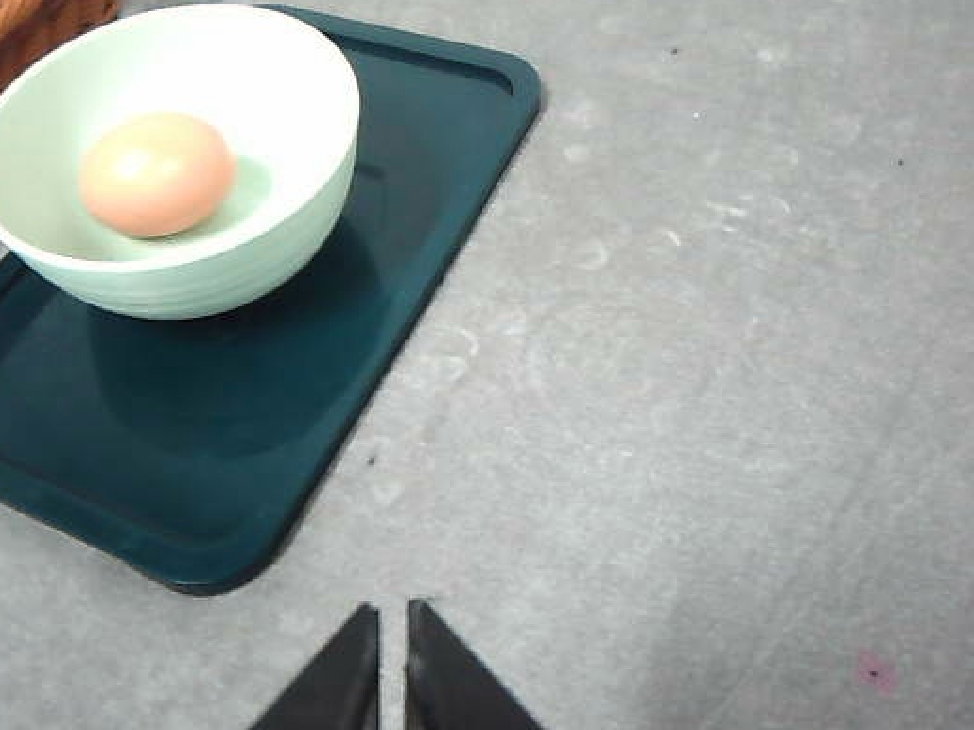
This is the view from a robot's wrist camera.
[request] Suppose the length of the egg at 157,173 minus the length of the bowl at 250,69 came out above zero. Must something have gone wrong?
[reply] Yes
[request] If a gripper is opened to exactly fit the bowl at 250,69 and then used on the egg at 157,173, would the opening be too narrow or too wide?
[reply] Too wide
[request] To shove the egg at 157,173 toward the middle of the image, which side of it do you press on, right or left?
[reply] Left
